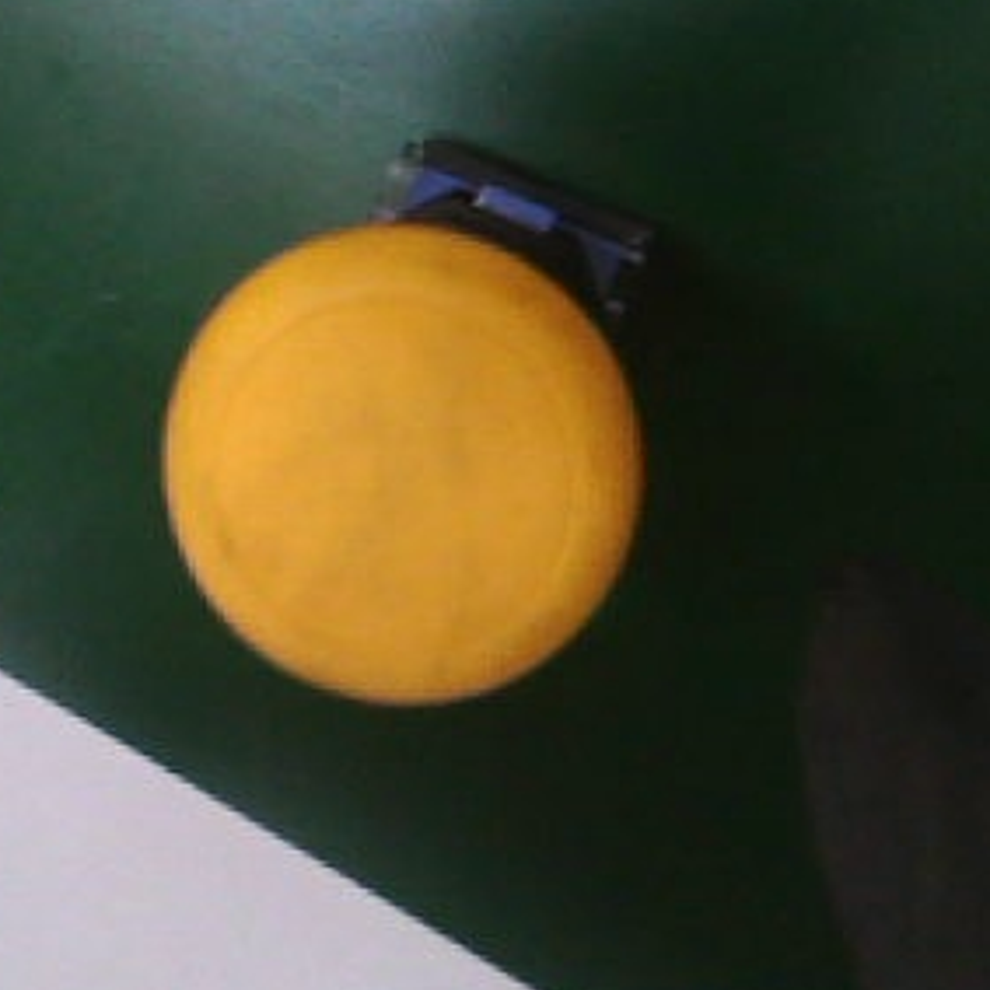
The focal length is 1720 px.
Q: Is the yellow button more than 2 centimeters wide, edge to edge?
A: Yes.
